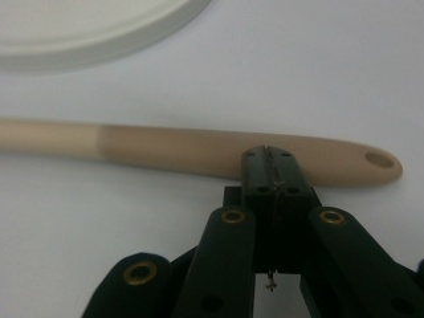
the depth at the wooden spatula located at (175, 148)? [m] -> Approximately 0.115 m.
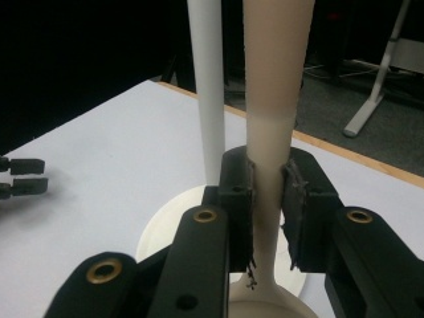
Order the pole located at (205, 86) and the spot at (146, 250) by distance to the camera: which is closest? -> Should be the pole located at (205, 86).
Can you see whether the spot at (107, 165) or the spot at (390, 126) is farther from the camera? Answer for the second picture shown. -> I think the spot at (390, 126).
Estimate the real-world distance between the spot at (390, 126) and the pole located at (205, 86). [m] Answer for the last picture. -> Best guess: 1.684 m.
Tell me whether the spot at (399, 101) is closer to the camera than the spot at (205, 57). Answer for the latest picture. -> no
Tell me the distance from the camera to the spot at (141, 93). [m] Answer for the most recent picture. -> Roughly 0.665 m.
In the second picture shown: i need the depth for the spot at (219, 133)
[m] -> Maybe 0.225 m.
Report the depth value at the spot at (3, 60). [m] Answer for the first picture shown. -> The spot at (3, 60) sits about 0.147 m away.
